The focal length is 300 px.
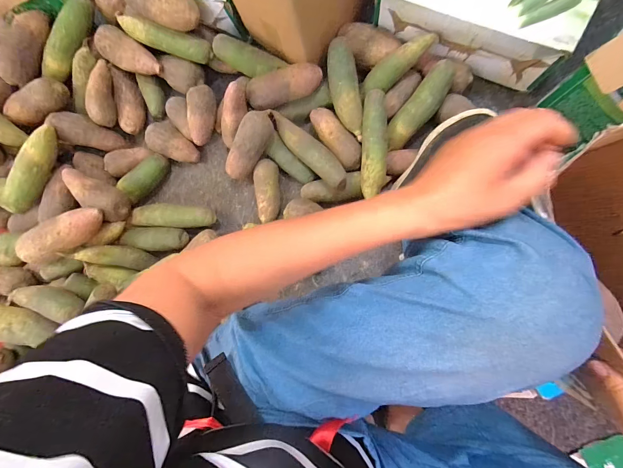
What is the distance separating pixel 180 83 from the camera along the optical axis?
0.69 metres

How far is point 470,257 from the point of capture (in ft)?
0.73

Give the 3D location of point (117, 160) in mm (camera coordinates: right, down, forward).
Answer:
(-448, -170, 686)

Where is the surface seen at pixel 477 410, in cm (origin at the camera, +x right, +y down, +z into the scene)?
(26.3, 28.0, 47.3)

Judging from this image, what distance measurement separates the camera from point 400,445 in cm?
39.1

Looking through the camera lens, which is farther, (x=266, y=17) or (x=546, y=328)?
(x=266, y=17)

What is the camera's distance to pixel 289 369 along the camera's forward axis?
273mm

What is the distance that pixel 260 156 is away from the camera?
644 millimetres

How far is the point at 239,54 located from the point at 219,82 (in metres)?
0.10

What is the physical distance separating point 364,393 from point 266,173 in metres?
0.50

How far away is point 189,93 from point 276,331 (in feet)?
1.96

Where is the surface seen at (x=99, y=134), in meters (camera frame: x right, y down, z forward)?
(-0.493, -0.230, 0.692)

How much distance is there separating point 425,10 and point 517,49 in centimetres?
17.8

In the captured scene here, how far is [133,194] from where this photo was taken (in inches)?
27.16

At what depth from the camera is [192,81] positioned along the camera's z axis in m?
0.69

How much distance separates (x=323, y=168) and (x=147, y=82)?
0.47 m

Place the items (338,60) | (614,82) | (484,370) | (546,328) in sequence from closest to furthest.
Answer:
(546,328), (484,370), (614,82), (338,60)

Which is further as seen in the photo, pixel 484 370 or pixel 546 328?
pixel 484 370

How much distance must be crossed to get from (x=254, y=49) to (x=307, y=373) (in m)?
0.64

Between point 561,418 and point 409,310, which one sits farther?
point 561,418

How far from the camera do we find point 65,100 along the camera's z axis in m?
0.66

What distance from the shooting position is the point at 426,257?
0.25 metres

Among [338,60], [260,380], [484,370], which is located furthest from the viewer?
[338,60]
